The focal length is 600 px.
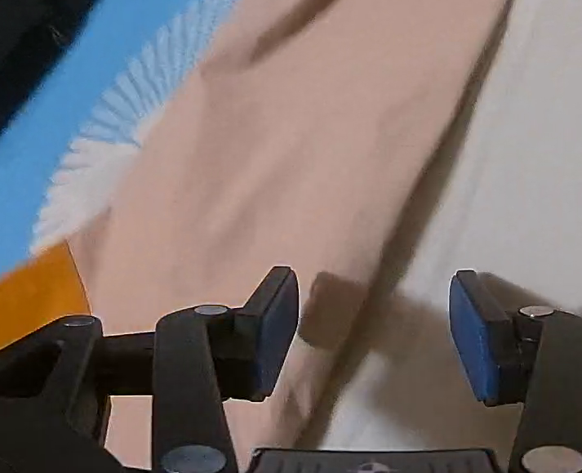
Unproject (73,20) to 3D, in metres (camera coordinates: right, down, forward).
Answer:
(-0.226, -0.209, 0.564)

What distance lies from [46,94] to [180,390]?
1.790 ft

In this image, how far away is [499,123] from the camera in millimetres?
184

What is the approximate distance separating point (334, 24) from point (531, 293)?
5.53 inches

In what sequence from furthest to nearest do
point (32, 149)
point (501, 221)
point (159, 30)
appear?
point (32, 149) > point (159, 30) > point (501, 221)

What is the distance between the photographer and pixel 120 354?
0.305 feet

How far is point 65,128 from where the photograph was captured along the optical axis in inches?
18.16

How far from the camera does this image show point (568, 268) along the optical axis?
0.15 metres

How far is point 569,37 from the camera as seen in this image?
0.18 metres

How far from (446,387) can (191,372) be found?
0.10 meters

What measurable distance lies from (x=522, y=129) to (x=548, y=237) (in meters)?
0.04

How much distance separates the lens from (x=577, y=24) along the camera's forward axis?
0.18m

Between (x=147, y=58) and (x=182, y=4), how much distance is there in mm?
48

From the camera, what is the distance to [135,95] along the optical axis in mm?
392

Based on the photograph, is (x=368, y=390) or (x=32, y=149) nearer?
(x=368, y=390)

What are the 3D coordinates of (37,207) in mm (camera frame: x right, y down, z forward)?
(-186, -16, 423)

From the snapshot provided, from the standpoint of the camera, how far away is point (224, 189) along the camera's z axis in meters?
0.23

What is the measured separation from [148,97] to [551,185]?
28.0 cm

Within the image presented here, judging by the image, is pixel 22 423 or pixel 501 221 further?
pixel 501 221

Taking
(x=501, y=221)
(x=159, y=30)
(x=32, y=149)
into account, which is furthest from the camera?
(x=32, y=149)

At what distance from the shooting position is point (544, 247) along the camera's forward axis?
156 mm

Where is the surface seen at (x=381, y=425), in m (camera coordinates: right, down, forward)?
(0.024, 0.054, 0.165)

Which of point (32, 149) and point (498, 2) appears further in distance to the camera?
point (32, 149)
